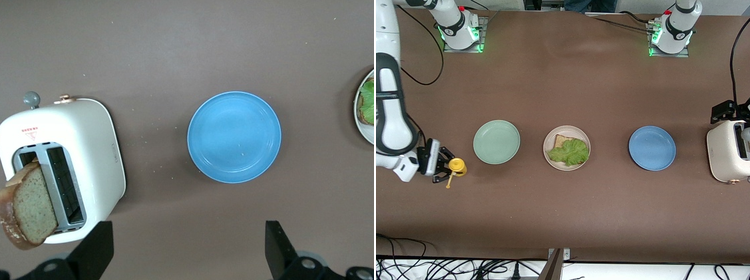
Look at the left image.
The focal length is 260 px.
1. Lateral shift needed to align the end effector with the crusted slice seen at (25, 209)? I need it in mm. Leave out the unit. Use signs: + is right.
-238
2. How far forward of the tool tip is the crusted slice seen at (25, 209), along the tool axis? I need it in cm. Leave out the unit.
18.0
